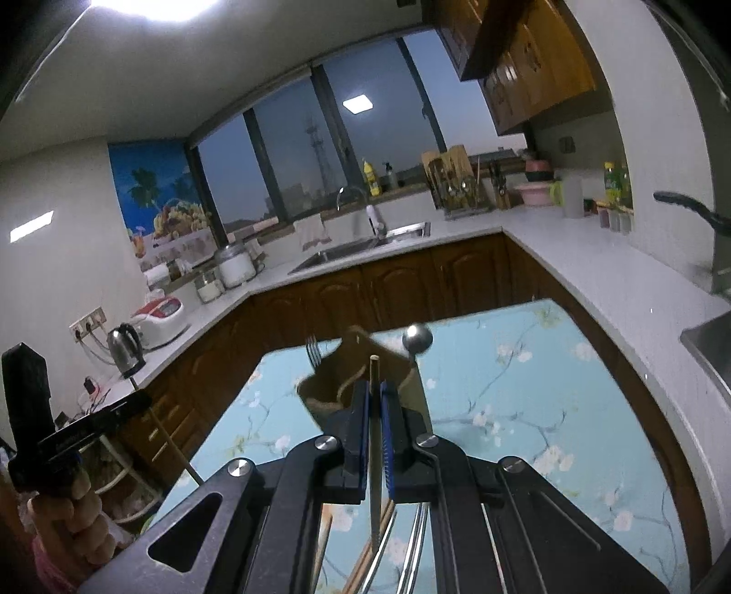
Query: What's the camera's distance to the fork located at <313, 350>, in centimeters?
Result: 38 centimeters
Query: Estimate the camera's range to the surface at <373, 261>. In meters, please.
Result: 1.35 meters
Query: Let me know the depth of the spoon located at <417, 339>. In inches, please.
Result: 12 inches
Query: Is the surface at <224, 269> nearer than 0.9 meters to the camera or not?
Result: No
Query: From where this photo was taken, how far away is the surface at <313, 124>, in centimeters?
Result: 180 centimeters
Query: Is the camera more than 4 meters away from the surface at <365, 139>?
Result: No
